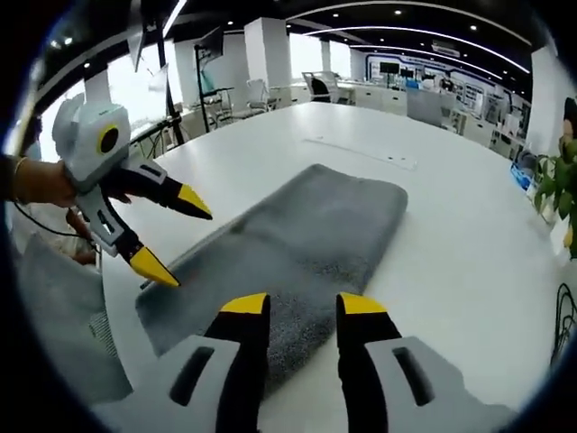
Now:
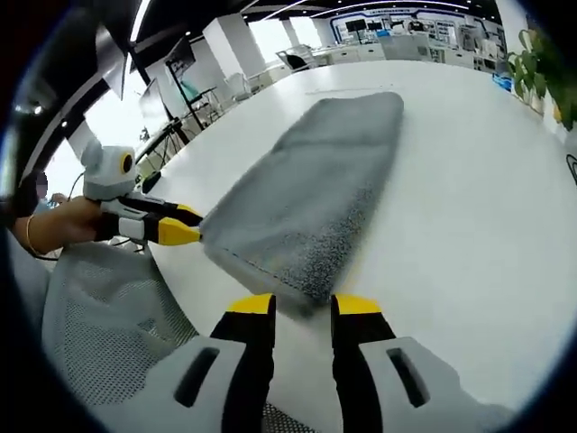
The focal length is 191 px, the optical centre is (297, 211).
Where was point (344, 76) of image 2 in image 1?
[357, 126]
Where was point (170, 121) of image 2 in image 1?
[167, 116]
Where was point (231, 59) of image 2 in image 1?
[260, 62]
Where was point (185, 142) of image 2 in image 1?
[179, 141]
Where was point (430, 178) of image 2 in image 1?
hidden
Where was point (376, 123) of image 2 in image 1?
[361, 235]
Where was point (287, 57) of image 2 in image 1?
[312, 80]
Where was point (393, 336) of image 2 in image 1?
on the gripper
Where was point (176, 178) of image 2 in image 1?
hidden
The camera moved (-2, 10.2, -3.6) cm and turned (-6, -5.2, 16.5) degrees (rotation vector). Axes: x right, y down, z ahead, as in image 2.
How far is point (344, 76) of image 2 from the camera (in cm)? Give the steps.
In image 1: (357, 126)
Lens distortion: too large to triangulate
Estimated depth: about 55.8 cm
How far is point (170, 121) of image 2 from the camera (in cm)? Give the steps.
In image 1: (167, 116)
Lens distortion: too large to triangulate
Estimated depth: about 62.2 cm
